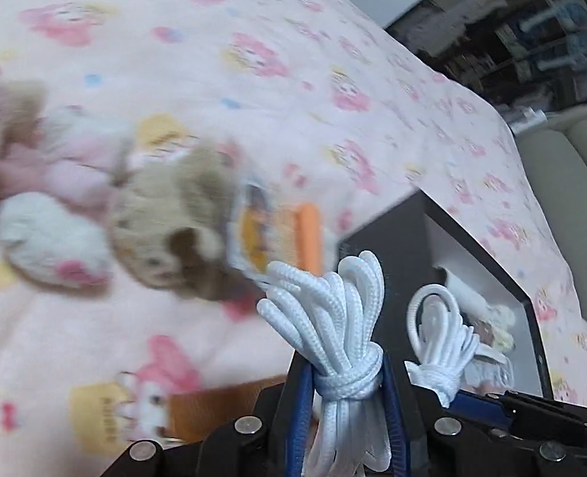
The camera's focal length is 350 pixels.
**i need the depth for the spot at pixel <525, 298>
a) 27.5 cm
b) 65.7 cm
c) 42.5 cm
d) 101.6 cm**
c) 42.5 cm

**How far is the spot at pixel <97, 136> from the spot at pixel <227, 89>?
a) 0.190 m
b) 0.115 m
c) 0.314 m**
a) 0.190 m

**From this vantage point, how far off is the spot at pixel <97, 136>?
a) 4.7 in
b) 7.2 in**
b) 7.2 in

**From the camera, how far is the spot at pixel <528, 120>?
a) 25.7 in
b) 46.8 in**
b) 46.8 in

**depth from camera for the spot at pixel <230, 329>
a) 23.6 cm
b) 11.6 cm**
a) 23.6 cm

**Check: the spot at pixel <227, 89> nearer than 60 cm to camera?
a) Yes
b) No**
a) Yes

